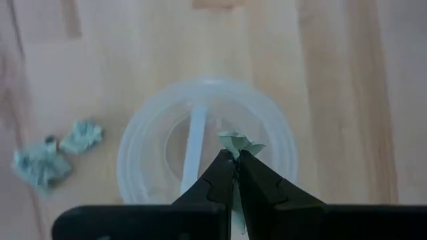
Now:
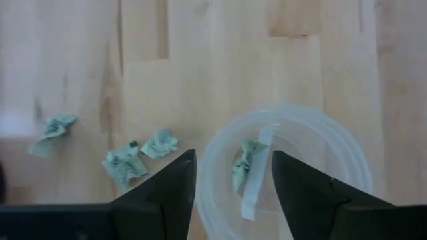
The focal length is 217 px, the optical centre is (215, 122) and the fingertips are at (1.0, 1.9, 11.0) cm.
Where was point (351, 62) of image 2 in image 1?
[275, 34]
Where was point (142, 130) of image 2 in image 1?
[58, 123]
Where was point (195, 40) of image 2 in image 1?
[111, 13]
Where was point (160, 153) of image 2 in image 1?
[82, 147]
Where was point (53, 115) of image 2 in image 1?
out of view
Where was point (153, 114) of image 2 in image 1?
[69, 103]
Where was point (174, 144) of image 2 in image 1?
[97, 134]
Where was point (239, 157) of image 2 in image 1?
[171, 138]
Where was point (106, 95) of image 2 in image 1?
[5, 86]
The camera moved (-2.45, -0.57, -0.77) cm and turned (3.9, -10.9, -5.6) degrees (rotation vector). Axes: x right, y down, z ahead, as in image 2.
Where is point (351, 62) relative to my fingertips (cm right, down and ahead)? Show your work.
Same point in image 1: (275, 34)
Lens distortion: small
Without the rotation = (275, 34) rotated by (-3.9, 10.9, 5.6) degrees = (329, 53)
Shift in x = 329 − 351 = -22 px
Pixels from centre = 329 − 215 = 114 px
Depth = (focal length × move right − pixels from centre × move ahead) / shift = (217 × (-2.45) − 114 × (-0.77)) / (-22) = (-531.65 − (-87.78)) / (-22) = -443.87 / (-22) = 20.2 cm
Right of the camera = (x − centre x) × depth / focal length = (351 − 215) × 20.2 / 217 = 12.7 cm
Down from the camera = (y − centre y) × depth / focal length = (62 − 122) × 20.2 / 217 = -5.6 cm
Offset = (right, down, depth) − fingertips = (12.7, -5.6, 20.2) − (1.0, 1.9, 11.0) = (11.7, -7.5, 9.2) cm
Between the fingers? no
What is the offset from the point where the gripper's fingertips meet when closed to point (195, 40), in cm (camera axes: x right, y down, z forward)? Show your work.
Same point in image 1: (111, 13)
Lens distortion: small
Without the rotation = (111, 13) rotated by (-3.9, 10.9, 5.6) degrees = (169, 30)
Shift in x = 169 − 195 = -26 px
Pixels from centre = 169 − 215 = -46 px
Depth = (focal length × move right − pixels from centre × move ahead) / shift = (217 × (-2.45) − (-46) × (-0.77)) / (-26) = (-531.65 − 35.42) / (-26) = -567.07 / (-26) = 21.8 cm
Right of the camera = (x − centre x) × depth / focal length = (195 − 215) × 21.8 / 217 = -2.0 cm
Down from the camera = (y − centre y) × depth / focal length = (40 − 122) × 21.8 / 217 = -8.2 cm
Offset = (right, down, depth) − fingertips = (-2.0, -8.2, 21.8) − (1.0, 1.9, 11.0) = (-3.0, -10.1, 10.8) cm
Between the fingers? no
